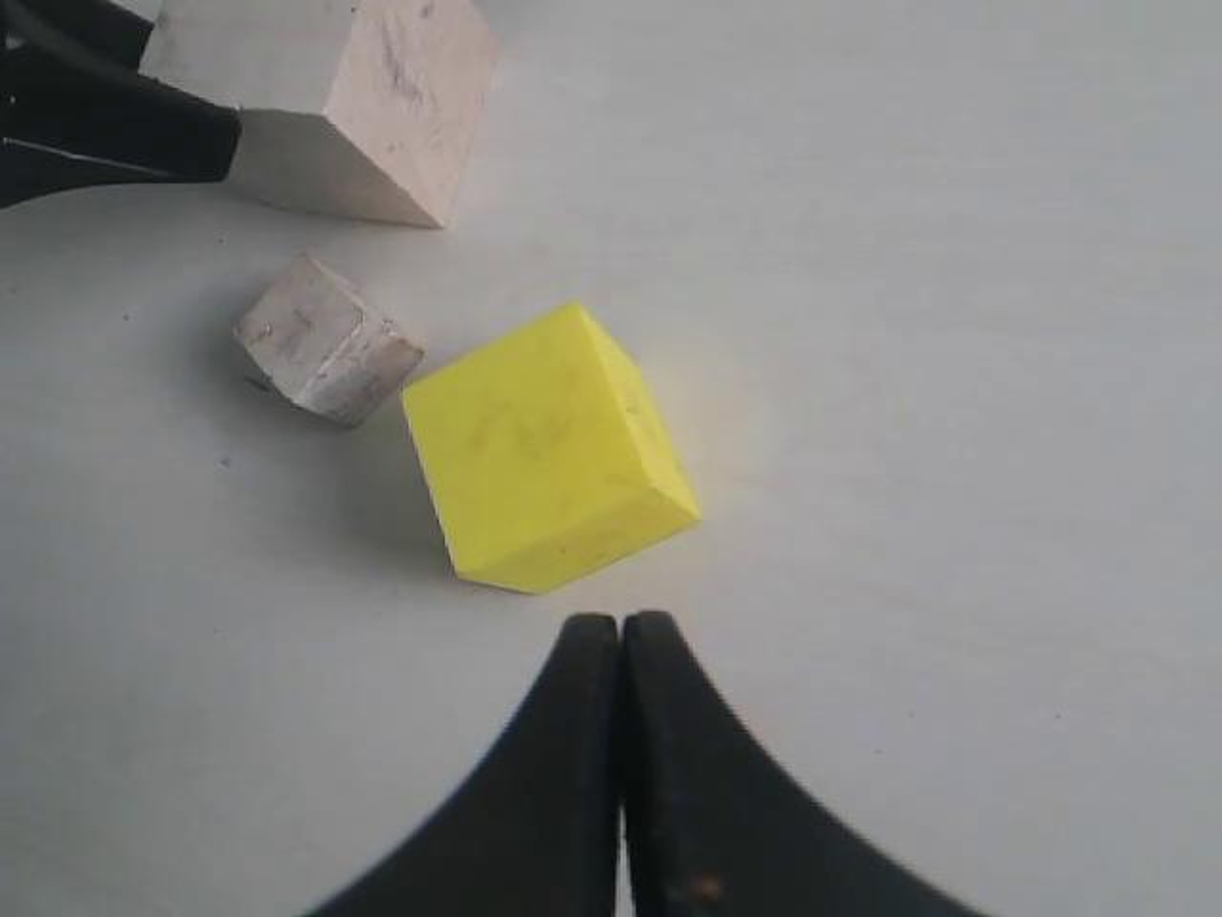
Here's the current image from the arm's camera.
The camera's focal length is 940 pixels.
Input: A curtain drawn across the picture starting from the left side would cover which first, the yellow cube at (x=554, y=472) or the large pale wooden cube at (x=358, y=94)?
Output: The large pale wooden cube
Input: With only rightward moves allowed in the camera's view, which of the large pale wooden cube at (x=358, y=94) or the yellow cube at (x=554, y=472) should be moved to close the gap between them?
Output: The large pale wooden cube
